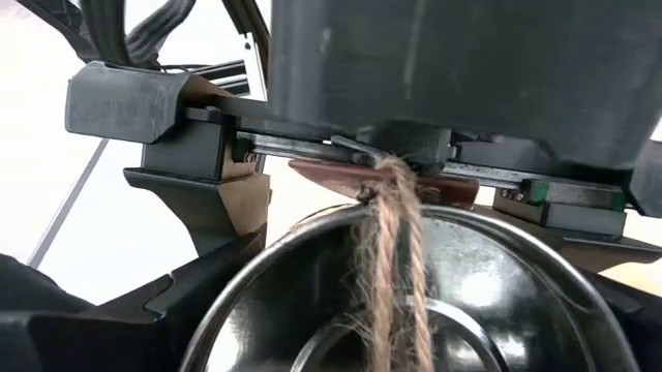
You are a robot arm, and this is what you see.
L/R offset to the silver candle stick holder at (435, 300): right by 1.4 cm
